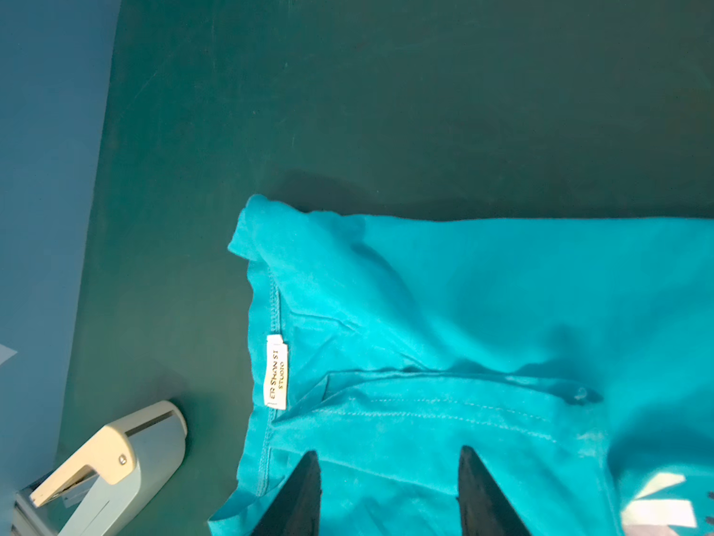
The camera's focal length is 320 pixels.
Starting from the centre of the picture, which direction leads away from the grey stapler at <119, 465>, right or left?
Right

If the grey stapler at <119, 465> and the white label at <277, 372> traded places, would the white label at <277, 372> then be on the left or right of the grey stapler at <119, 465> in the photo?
Left

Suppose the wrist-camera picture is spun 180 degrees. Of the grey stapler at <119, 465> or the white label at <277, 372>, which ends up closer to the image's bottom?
The white label

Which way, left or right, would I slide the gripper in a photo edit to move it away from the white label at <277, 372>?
Right

